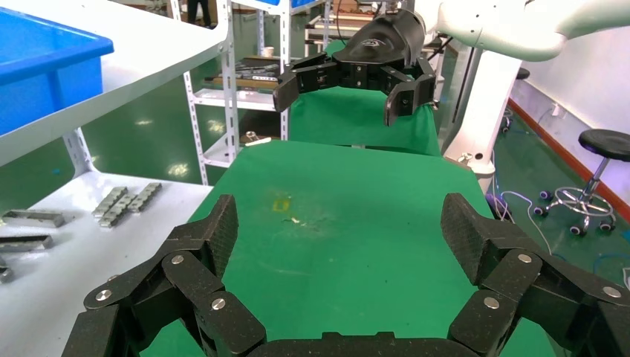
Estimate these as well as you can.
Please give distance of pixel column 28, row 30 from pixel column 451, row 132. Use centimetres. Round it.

190 centimeters.

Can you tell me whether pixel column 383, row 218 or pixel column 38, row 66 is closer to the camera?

Pixel column 38, row 66.

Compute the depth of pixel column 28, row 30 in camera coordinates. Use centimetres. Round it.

43 centimeters.

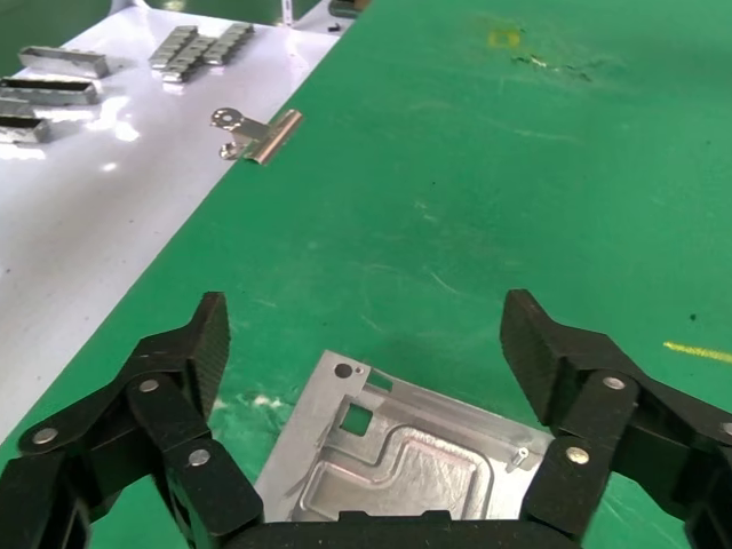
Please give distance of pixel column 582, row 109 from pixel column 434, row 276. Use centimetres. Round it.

24 centimeters.

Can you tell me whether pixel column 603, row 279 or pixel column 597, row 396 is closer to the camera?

Pixel column 597, row 396.

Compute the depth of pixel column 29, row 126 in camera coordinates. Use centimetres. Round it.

55 centimeters.

